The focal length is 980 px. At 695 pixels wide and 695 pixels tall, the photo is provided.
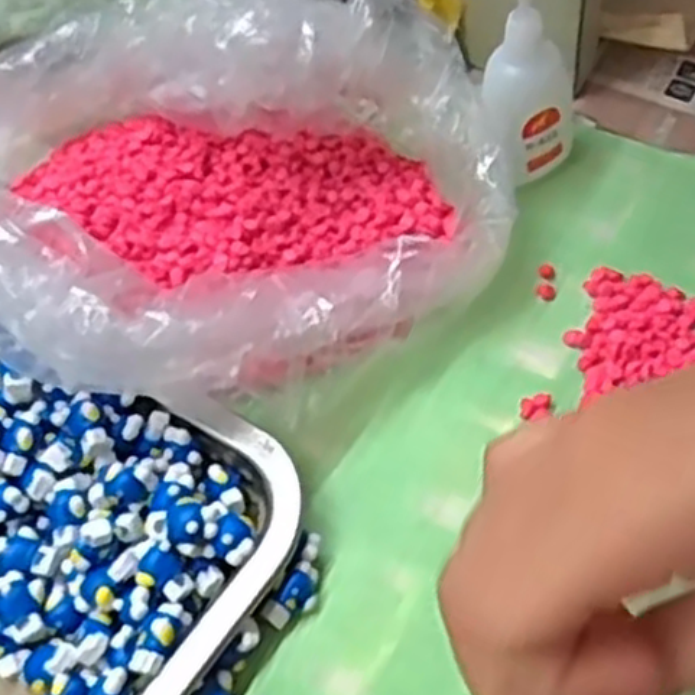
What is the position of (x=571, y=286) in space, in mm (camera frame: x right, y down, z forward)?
(92, -25, 395)

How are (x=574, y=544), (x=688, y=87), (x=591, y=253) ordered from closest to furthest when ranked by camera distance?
(x=574, y=544), (x=591, y=253), (x=688, y=87)

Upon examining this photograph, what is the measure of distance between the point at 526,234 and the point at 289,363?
0.12 m

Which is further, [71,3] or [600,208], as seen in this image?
[71,3]

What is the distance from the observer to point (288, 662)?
329 mm

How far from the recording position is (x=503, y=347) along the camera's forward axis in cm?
38.6

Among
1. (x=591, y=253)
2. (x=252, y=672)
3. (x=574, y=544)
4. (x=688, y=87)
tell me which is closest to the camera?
(x=574, y=544)

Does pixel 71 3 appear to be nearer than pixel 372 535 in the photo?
No

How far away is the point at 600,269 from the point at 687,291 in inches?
1.40

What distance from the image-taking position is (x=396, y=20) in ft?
1.28

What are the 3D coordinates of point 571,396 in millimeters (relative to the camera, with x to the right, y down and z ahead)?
(85, 19, 370)

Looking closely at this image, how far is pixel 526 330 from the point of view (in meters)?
0.39

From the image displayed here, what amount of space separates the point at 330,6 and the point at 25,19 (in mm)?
180

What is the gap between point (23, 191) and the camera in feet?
1.42

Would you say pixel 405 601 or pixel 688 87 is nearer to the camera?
pixel 405 601

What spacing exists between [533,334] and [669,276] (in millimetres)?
61

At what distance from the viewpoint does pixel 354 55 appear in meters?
0.39

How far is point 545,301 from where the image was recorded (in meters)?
0.40

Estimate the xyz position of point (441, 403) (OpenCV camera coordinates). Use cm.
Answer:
(3.6, 2.1, 37.4)

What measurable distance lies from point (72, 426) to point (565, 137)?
233 mm

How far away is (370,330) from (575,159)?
5.65 inches

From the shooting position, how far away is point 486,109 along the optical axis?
39.9 centimetres

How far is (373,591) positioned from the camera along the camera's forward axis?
1.107 feet
